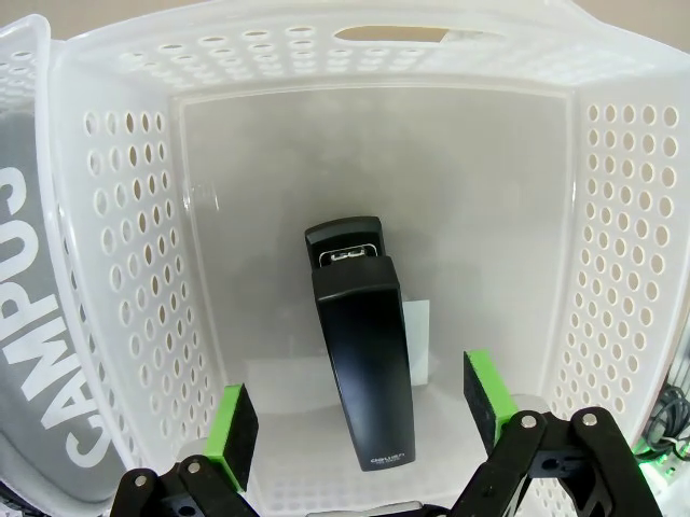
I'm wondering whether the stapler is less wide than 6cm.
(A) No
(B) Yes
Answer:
B
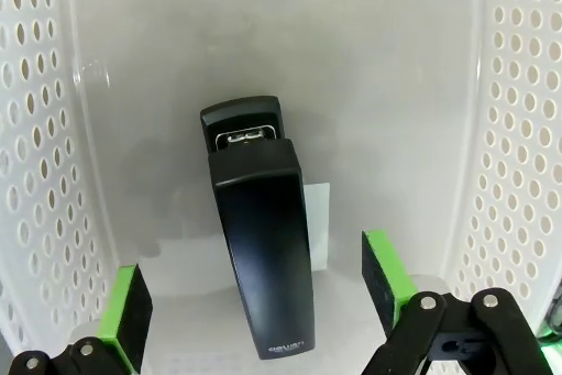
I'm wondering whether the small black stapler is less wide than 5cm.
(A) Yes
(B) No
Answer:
A
